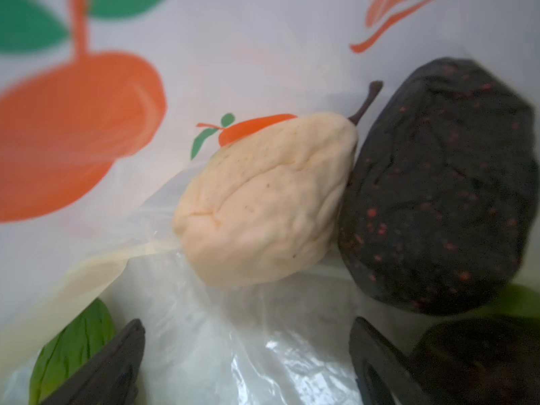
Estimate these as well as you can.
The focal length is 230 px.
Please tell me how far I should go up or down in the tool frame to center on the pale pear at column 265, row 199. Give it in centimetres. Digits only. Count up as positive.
5.1
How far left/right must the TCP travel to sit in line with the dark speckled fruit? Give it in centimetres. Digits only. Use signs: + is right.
5.7
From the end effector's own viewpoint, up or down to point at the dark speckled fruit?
up
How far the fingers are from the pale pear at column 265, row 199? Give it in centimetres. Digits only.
5.3
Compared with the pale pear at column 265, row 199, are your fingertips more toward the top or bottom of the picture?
bottom
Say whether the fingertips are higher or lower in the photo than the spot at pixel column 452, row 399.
higher
